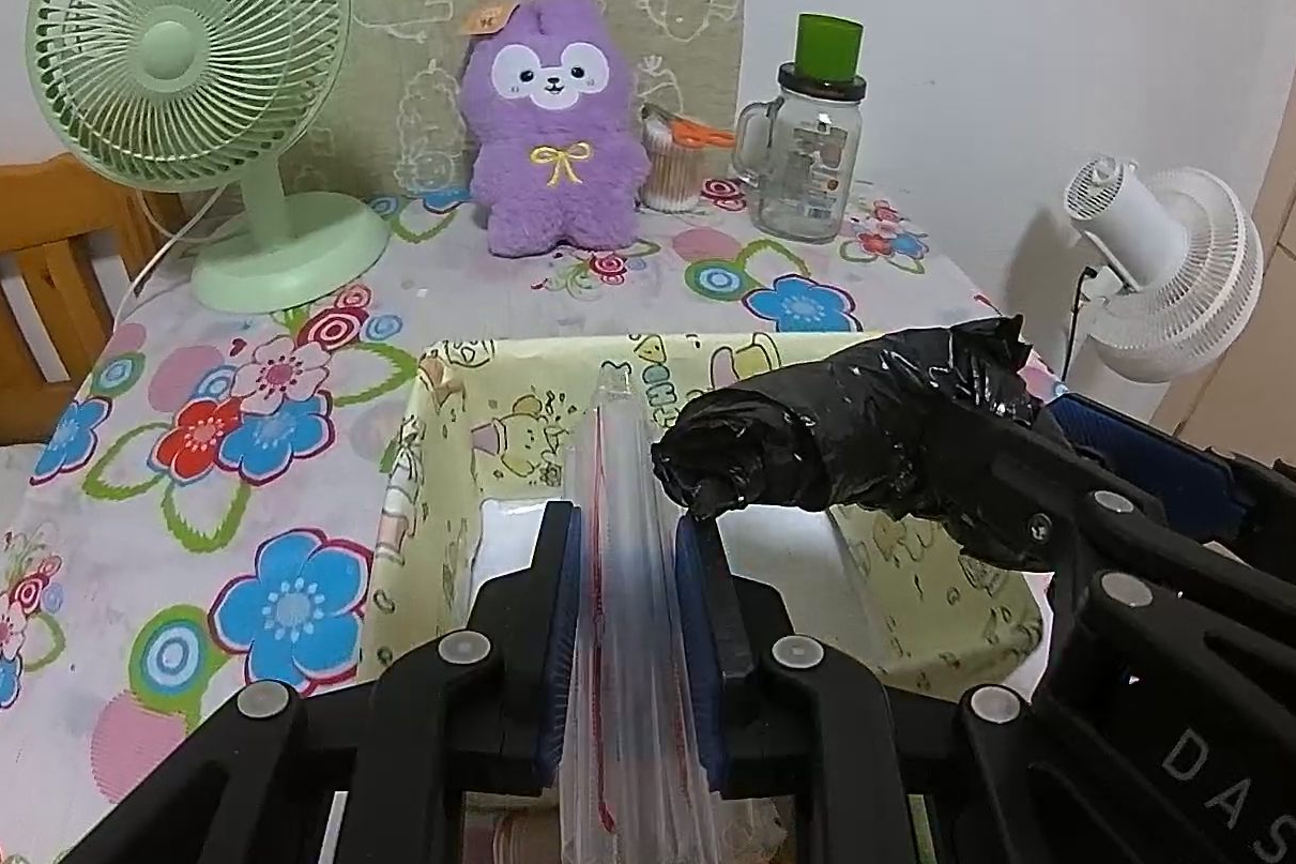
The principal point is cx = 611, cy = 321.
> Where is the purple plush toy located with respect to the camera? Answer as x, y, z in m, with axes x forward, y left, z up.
[0.462, 0.056, 0.196]
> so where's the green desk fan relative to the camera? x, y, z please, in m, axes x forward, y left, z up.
[0.261, 0.233, 0.188]
